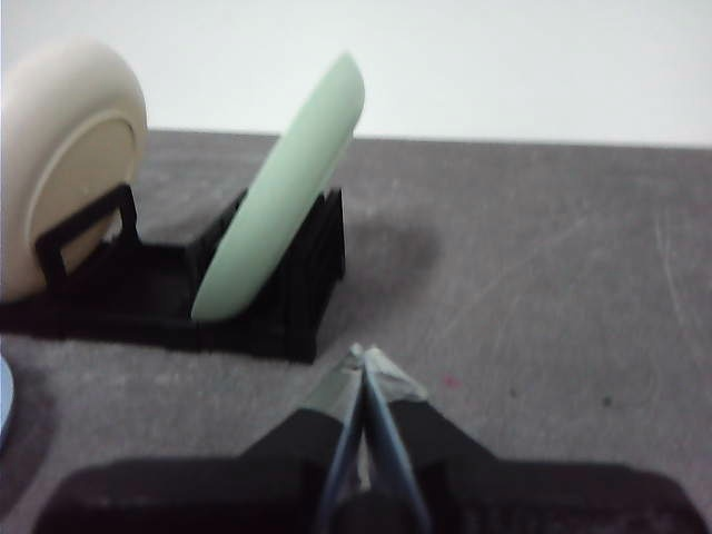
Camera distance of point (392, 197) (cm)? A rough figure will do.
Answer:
55 cm
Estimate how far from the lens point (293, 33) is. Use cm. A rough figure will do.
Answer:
71 cm
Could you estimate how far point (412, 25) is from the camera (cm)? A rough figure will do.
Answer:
67 cm
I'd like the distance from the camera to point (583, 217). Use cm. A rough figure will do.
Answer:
50 cm
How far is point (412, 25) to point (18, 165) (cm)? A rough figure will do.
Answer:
54 cm
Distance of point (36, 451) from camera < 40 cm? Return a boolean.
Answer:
True
